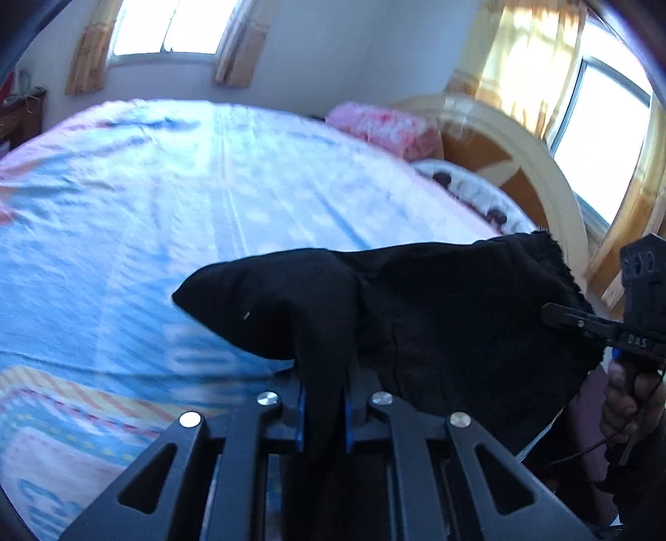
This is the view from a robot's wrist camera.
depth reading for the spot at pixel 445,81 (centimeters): 118.5
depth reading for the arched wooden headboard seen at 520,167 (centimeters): 84.9
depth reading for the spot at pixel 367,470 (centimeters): 10.1
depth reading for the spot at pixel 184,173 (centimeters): 30.8
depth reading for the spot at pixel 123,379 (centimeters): 11.3
